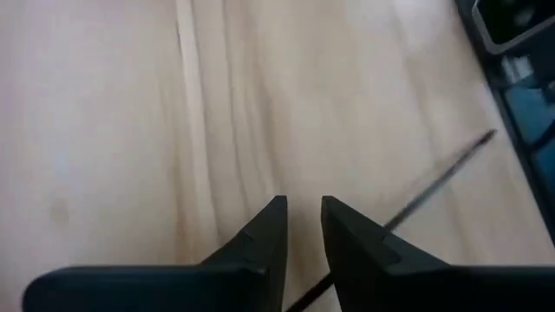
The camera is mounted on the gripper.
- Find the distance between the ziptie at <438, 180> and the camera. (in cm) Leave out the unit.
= 15.8
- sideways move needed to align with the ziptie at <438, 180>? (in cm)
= 8.0 right
